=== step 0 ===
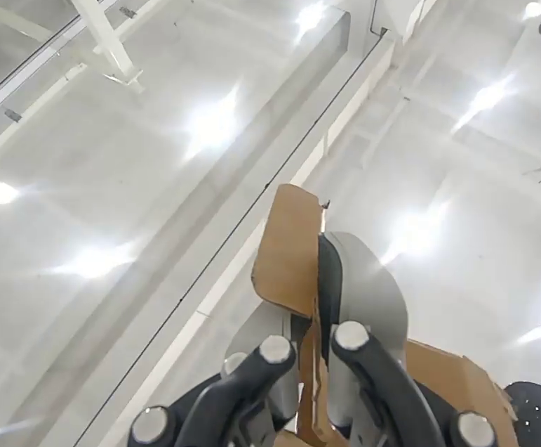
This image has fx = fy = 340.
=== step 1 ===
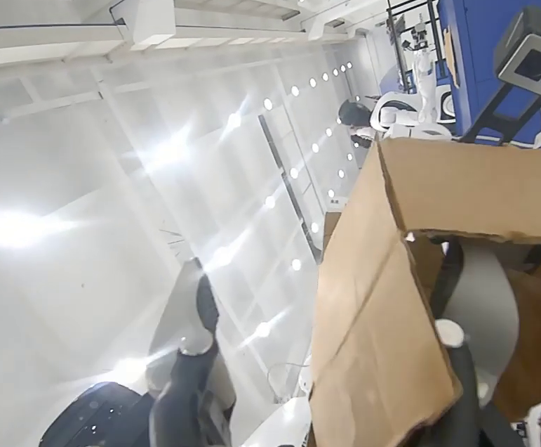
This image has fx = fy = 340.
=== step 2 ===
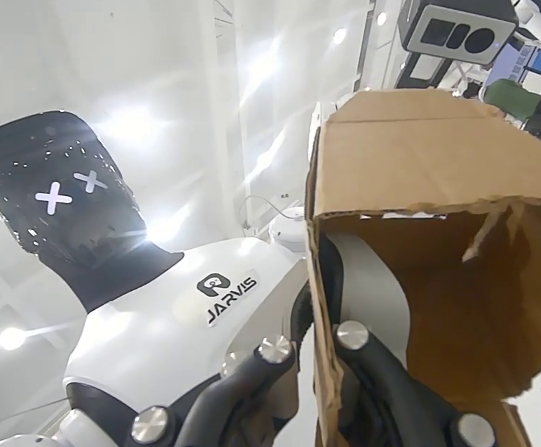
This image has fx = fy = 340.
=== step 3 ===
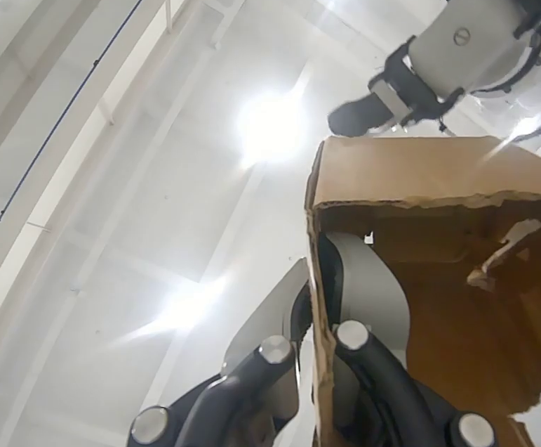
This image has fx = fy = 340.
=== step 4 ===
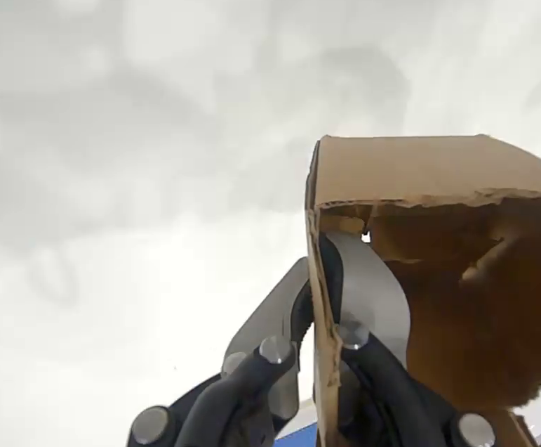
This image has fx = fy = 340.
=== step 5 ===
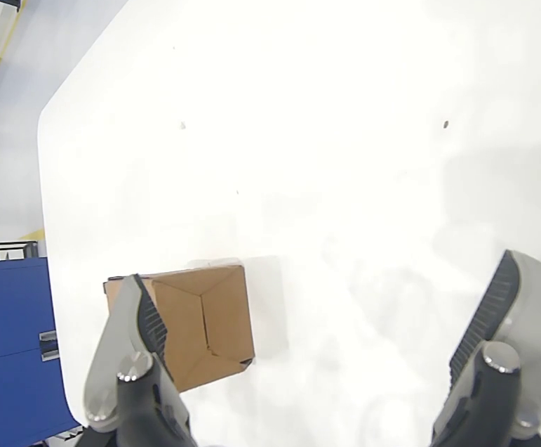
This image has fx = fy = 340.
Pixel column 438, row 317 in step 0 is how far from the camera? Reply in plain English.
I'd say 3.27 meters.
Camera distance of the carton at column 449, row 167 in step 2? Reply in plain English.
0.10 meters or so.
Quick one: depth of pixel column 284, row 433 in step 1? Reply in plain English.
Roughly 0.41 meters.
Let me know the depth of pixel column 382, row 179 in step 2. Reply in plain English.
About 0.09 meters.
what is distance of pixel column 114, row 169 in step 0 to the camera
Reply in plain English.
It's 4.33 meters away.
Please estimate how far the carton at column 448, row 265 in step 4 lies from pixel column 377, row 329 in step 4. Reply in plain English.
Estimated: 0.10 meters.
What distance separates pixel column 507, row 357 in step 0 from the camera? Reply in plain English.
2.95 meters from the camera.
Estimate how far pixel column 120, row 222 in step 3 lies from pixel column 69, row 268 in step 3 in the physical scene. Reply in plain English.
I get 0.79 meters.
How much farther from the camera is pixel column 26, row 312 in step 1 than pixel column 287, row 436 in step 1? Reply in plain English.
by 2.68 meters
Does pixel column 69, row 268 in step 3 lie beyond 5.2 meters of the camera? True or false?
false
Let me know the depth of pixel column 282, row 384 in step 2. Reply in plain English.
0.08 meters from the camera.
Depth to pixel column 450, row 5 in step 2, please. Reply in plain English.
Estimated at 0.19 meters.
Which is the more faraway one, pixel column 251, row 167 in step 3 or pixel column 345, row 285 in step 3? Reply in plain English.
Pixel column 251, row 167 in step 3 is deeper.
